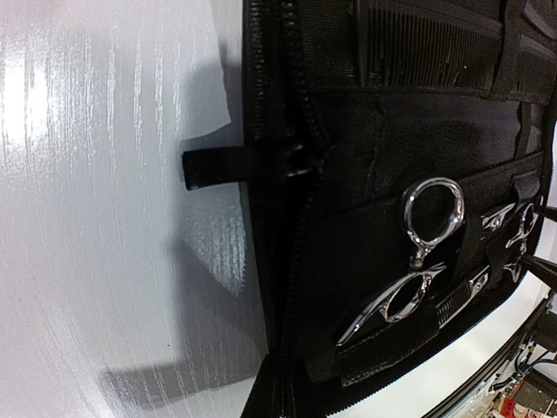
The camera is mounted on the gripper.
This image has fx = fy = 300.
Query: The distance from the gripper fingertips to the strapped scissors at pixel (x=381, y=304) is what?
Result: Measured from the fingertips, the strapped scissors at pixel (x=381, y=304) are 0.041 meters away.
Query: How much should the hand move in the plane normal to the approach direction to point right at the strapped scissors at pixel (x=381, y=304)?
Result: To line the gripper up with the strapped scissors at pixel (x=381, y=304) in its own frame, it should move 0.034 meters to the right and 0.021 meters up.
